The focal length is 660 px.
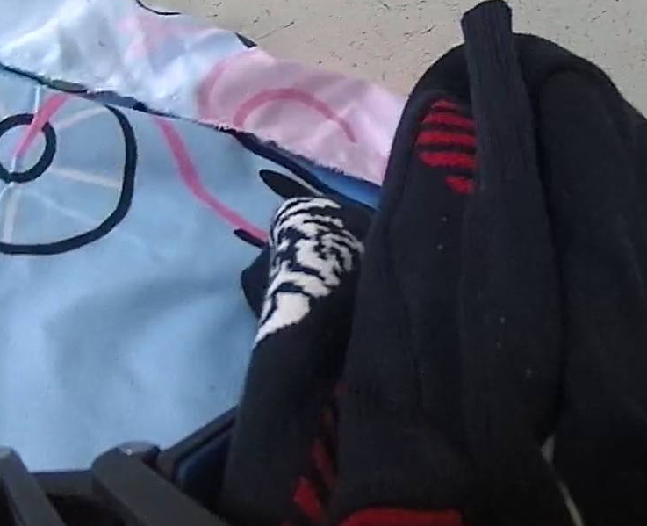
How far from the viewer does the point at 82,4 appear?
0.737ft

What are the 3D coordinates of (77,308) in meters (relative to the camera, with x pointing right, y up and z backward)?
(-0.063, -0.011, -0.158)

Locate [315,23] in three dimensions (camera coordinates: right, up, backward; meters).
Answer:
(-0.006, 0.096, -0.254)

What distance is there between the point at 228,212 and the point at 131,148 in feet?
0.124

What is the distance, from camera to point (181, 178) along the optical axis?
0.206 metres

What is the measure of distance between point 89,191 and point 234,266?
0.049 m

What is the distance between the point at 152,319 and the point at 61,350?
27mm

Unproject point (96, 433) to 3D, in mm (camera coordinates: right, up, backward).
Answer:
(-53, -37, -138)

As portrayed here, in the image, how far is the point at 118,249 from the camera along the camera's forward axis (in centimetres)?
17.7

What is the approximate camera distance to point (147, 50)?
0.740 feet

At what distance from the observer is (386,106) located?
26.0cm

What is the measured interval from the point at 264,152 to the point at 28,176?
0.286 feet

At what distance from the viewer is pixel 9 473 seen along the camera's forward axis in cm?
8.9

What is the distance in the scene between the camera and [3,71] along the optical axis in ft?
0.638

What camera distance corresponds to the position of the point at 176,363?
0.530 ft

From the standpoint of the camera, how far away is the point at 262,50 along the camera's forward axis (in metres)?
0.262
